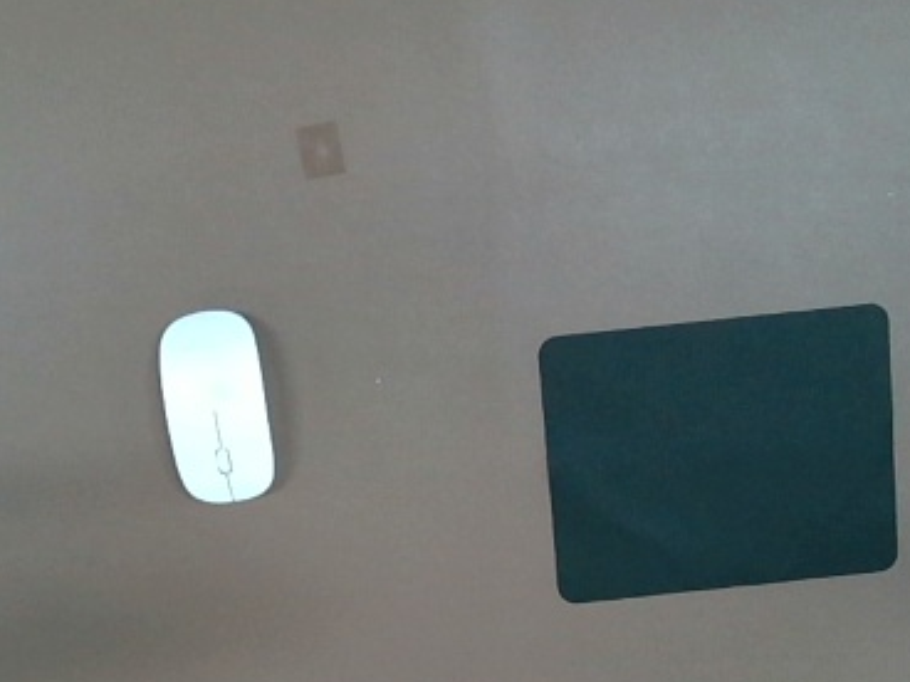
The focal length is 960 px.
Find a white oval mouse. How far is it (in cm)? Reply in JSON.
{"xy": [213, 386], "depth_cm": 56.1}
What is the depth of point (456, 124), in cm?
54.4
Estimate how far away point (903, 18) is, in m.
0.535
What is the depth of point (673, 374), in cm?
56.2
